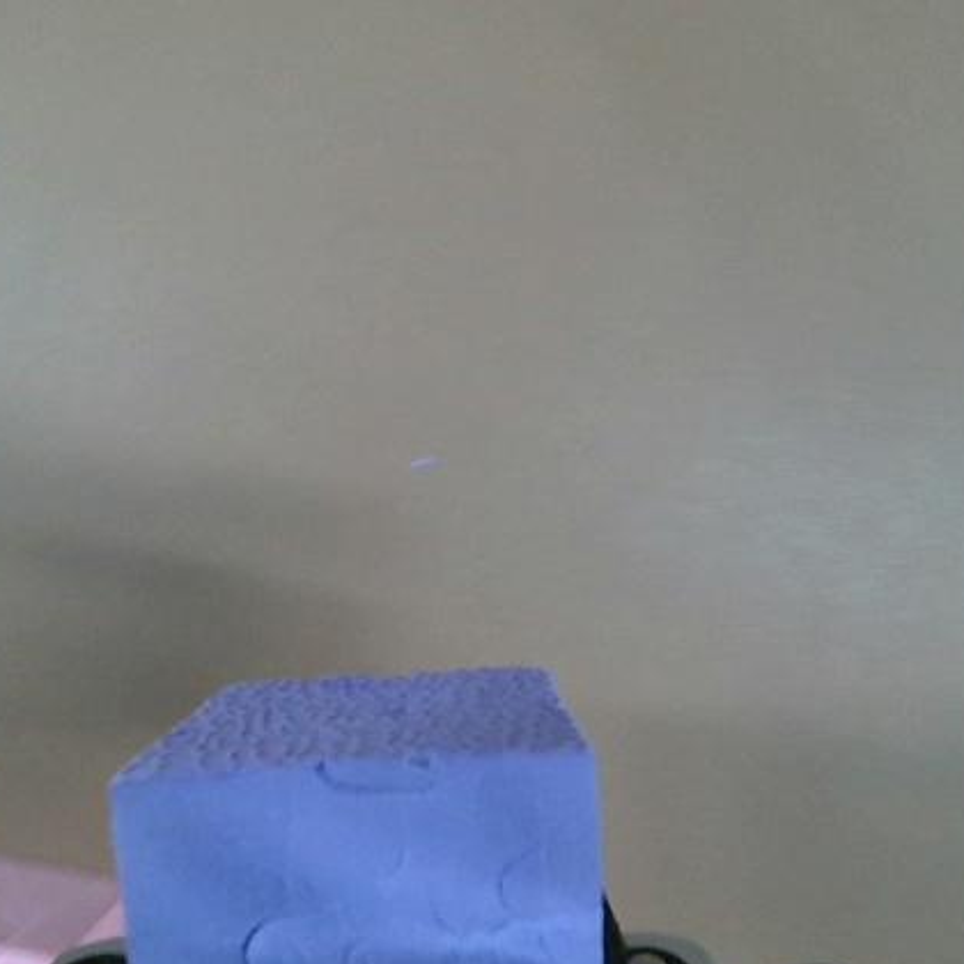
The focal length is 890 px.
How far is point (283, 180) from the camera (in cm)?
32.3
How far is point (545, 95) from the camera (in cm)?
31.8
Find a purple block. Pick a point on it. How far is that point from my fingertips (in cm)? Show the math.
Where the fingertips would meet: pixel (394, 877), depth ~ 16.4 cm
Purple block: pixel (359, 859), depth ~ 10.5 cm
Ahead = object depth - fingertip depth = 10.5 - 16.4 = -5.9 cm
Right of the fingertips ~ 0.0 cm
Down from the fingertips ~ -2.4 cm
Distance = sqrt(ahead**2 + right**2 + down**2) = sqrt((-5.9)**2 + 0.0**2 + (-2.4)**2) = 6.4 cm
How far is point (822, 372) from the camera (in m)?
0.319
